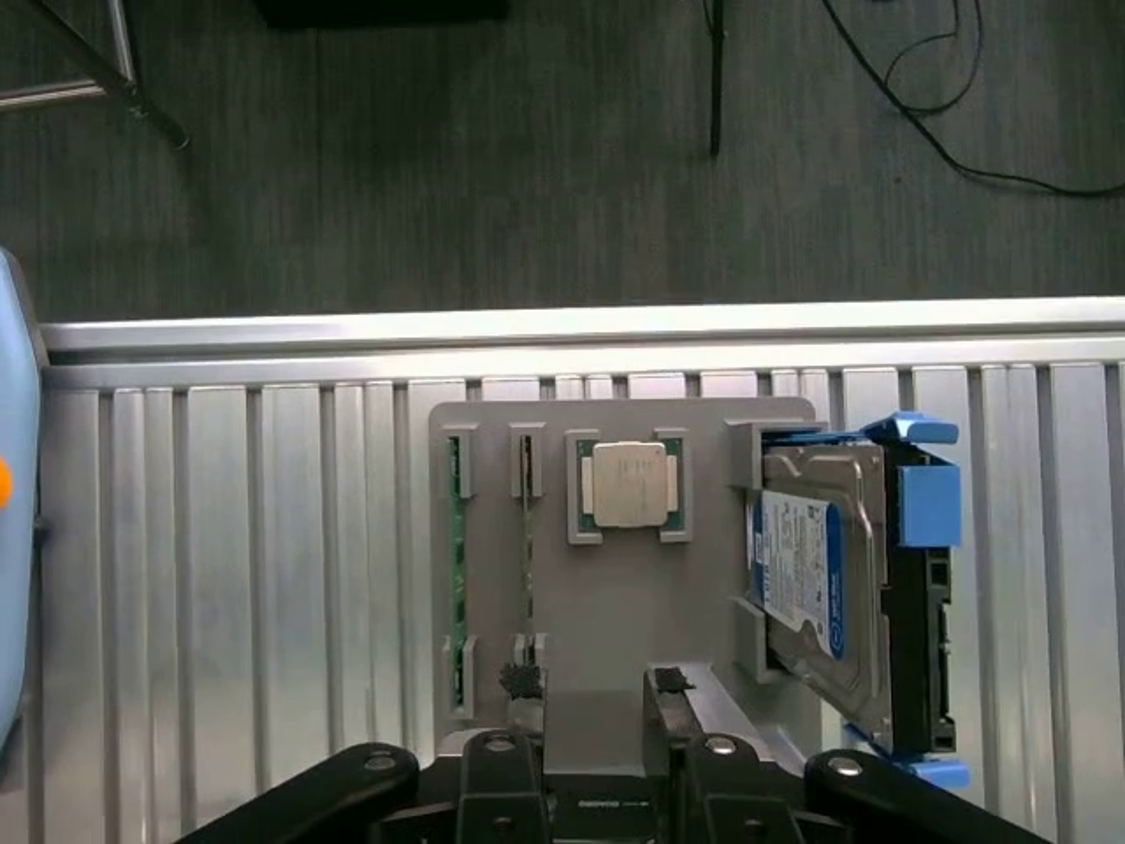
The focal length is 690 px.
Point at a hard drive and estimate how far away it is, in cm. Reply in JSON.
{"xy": [853, 602], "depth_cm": 24.4}
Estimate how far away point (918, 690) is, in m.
0.223
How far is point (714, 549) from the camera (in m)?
0.370
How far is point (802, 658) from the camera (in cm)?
29.1
